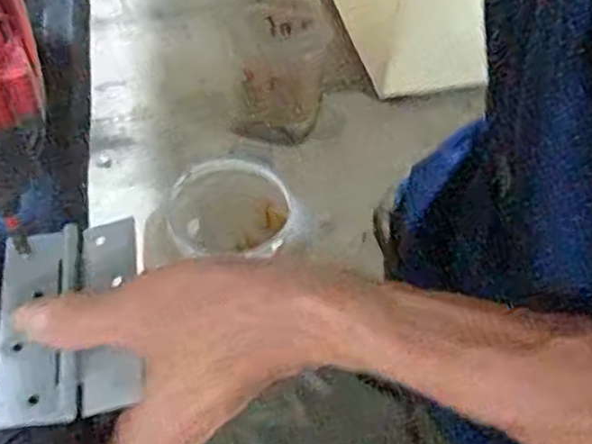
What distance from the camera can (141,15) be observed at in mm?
1136

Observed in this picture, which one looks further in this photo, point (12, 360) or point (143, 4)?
point (143, 4)

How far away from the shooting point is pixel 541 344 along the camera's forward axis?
0.282 meters

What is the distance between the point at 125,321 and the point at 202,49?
2.897ft

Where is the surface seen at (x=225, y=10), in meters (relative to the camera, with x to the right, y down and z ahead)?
(-0.121, -0.364, 1.202)

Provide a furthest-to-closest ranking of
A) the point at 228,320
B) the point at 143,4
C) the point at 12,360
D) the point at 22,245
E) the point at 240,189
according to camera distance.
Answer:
the point at 143,4
the point at 240,189
the point at 22,245
the point at 12,360
the point at 228,320

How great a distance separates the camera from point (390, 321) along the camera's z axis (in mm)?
277

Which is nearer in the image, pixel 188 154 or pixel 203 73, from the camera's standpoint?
pixel 188 154

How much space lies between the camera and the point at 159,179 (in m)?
0.950

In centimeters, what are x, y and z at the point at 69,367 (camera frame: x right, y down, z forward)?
(-9.4, 6.1, 28.4)

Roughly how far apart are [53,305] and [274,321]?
0.097 m

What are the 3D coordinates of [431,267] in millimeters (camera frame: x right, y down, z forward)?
(99, 34, 523)

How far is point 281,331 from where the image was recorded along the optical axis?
27.0 centimetres

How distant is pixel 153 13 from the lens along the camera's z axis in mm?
1156

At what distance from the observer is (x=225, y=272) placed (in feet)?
0.904

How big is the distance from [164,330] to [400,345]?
91 mm

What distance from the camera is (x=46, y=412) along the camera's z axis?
11.01 inches

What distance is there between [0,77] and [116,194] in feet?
2.395

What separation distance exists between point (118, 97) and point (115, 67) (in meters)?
0.060

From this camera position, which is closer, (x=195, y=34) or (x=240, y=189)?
(x=240, y=189)

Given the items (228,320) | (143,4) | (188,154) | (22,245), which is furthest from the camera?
(143,4)

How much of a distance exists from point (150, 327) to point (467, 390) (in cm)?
12.5

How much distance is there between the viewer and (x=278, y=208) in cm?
76.3
